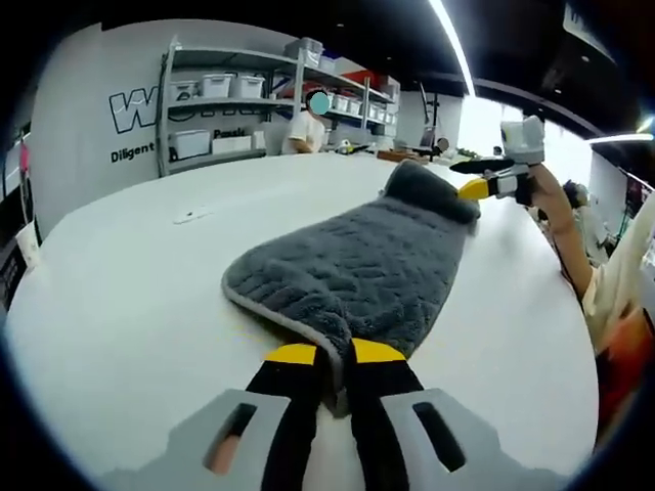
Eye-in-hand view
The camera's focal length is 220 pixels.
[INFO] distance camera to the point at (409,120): 212.3 in
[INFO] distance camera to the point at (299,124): 64.5 in
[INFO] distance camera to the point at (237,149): 81.8 in
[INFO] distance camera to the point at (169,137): 63.8 in
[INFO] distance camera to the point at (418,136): 212.1 in
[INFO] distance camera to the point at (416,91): 193.0 in
